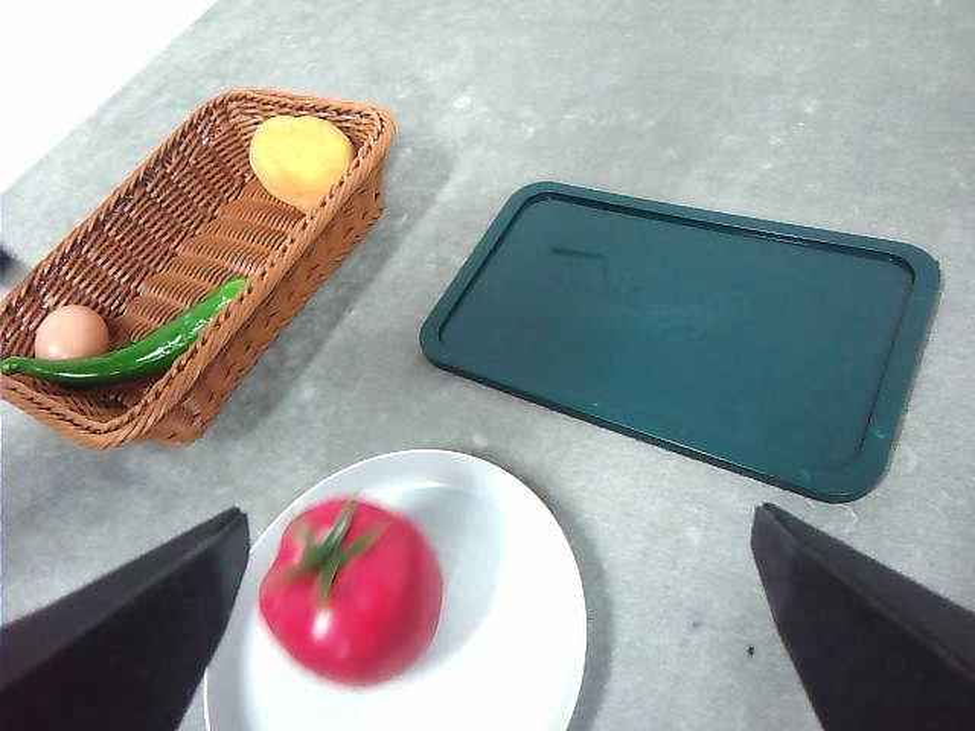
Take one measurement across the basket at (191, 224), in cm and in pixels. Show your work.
True size ≈ 29.7 cm
Edges: (53, 427), (321, 98)
Size in pixels = sqrt((321 - 53)^2 + (427 - 98)^2) = 424 px
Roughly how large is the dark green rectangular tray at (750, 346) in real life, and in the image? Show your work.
True size ≈ 26.7 cm
Edges: (478, 244), (909, 387)
Size in pixels = sqrt((909 - 478)^2 + (387 - 244)^2) = 454 px
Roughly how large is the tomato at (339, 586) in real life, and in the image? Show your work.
True size ≈ 8.0 cm
Edges: (274, 560), (436, 625)
Size in pixels = sqrt((436 - 274)^2 + (625 - 560)^2) = 175 px
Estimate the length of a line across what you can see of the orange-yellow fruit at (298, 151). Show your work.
True size ≈ 6.2 cm
Edges: (270, 190), (322, 121)
Size in pixels = sqrt((322 - 270)^2 + (190 - 121)^2) = 86 px
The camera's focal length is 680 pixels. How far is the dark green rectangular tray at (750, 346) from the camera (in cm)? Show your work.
Depth = focal length * true size / size in pixels = 680 * 26.7 / 454 = 40.0 cm
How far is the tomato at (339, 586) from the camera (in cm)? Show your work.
Depth = focal length * true size / size in pixels = 680 * 8.0 / 175 = 31.1 cm
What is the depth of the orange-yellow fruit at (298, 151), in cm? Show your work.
Depth = focal length * true size / size in pixels = 680 * 6.2 / 86 = 49.0 cm
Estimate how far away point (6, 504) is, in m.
0.451
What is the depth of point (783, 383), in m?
0.356
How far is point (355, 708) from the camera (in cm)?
32.1
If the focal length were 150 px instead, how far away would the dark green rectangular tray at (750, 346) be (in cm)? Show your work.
Depth = focal length * true size / size in pixels = 150 * 26.7 / 454 = 8.8 cm
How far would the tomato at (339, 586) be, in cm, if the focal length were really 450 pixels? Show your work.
Depth = focal length * true size / size in pixels = 450 * 8.0 / 175 = 20.6 cm
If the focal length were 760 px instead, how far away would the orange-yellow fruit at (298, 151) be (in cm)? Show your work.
Depth = focal length * true size / size in pixels = 760 * 6.2 / 86 = 54.8 cm
